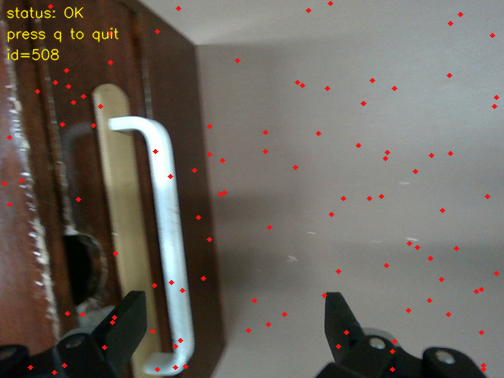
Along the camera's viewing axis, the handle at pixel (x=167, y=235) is 18cm out.
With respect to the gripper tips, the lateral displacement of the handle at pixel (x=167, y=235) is 4cm left.
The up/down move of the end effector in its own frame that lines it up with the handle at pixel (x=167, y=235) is 3cm up.
